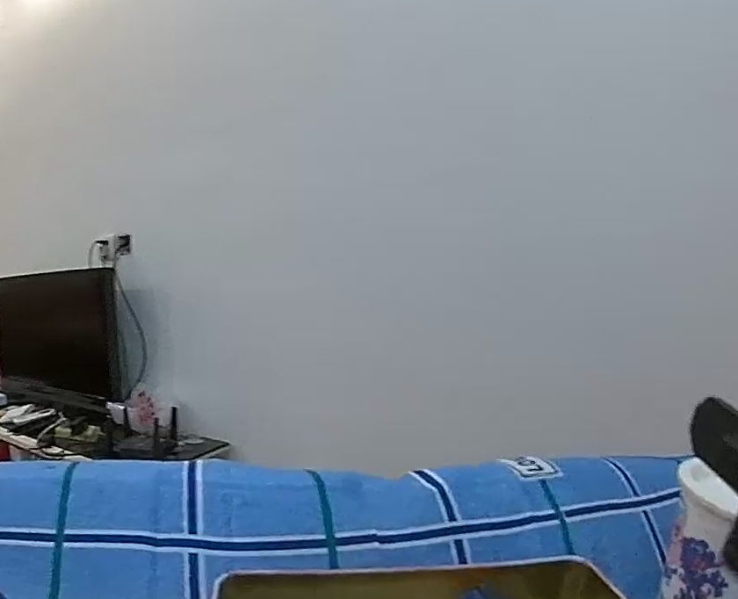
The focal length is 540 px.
Input: Is it the surface at [20, 147] or the surface at [155, 158] that's farther from the camera?
Output: the surface at [20, 147]
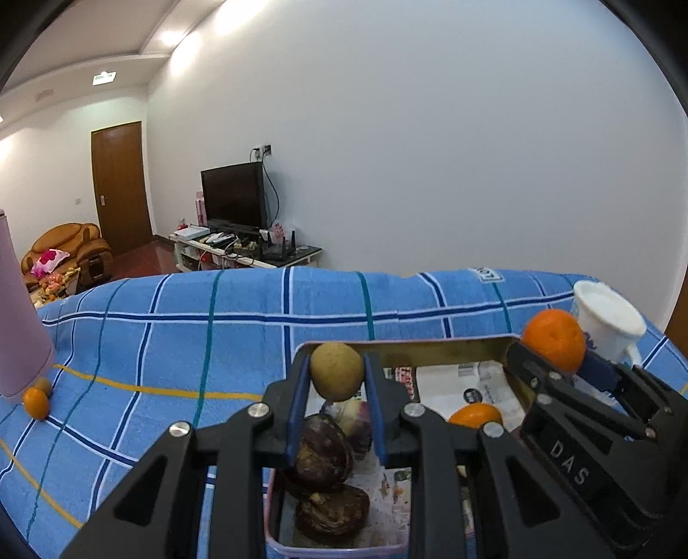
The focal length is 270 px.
Input: Is it the surface at [301, 205] or the surface at [124, 171] that's farther from the camera?
Output: the surface at [124, 171]
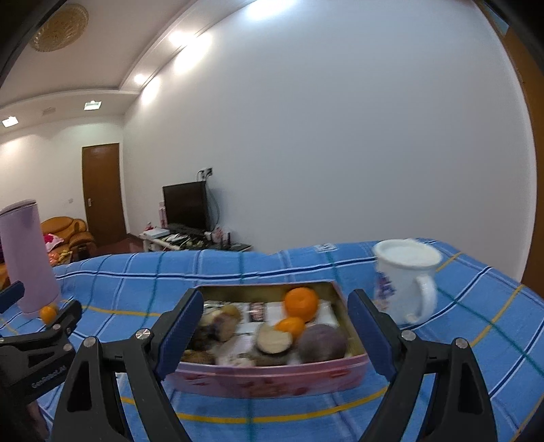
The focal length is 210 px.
Input: Is it the surface at [147, 343] or the surface at [183, 128] that's farther from the camera?
Output: the surface at [183, 128]
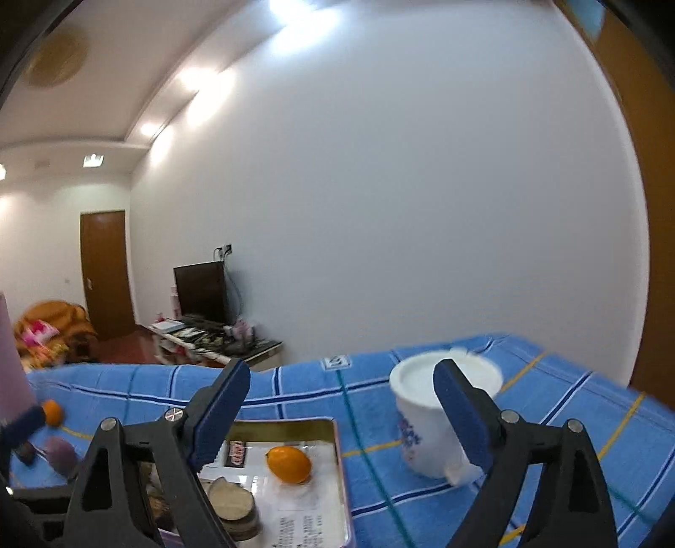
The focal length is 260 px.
Input: Is it the surface at [284, 78] or the surface at [364, 89] that's farther from the camera?
Output: the surface at [284, 78]
